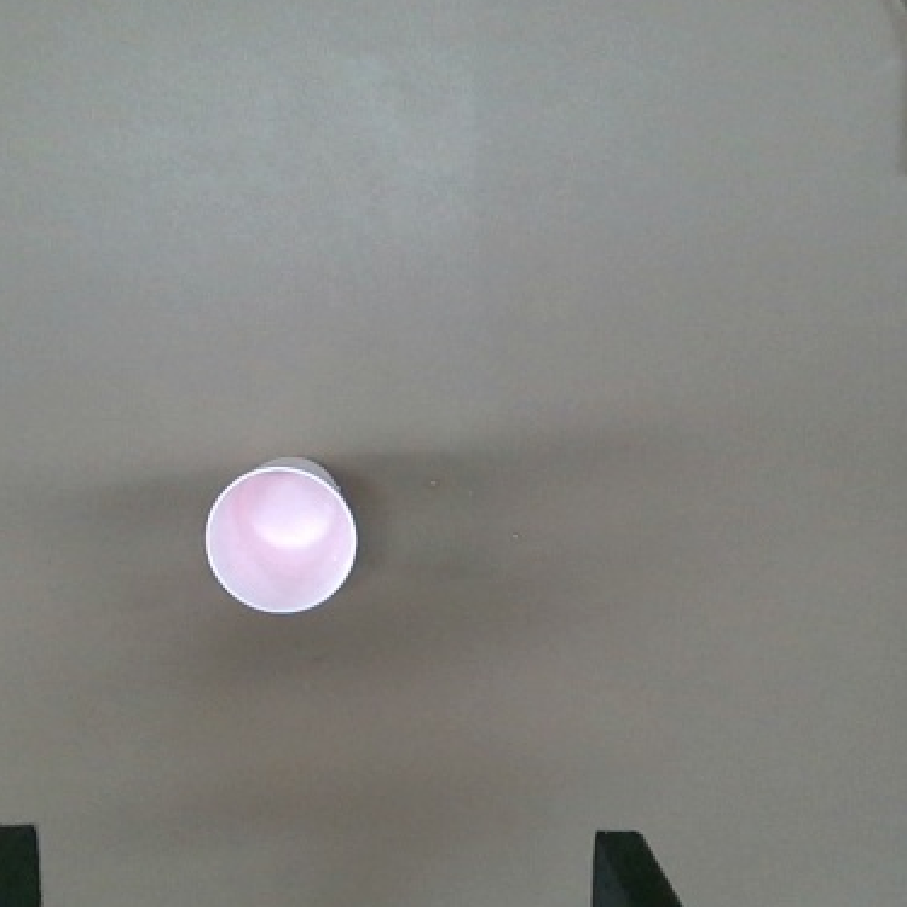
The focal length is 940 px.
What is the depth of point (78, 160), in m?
0.51
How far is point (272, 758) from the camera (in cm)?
59.1
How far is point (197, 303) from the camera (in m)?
0.53
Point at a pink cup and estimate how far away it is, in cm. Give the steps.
Location: (279, 528)
Edge pixels: (214, 572), (346, 507)
Apparent size = sqrt((346 - 214)**2 + (572 - 507)**2) = 147 px
True size ~ 8.3 cm
Depth = focal length * true size / apparent size = 940 * 8.3 / 147 = 53.1 cm
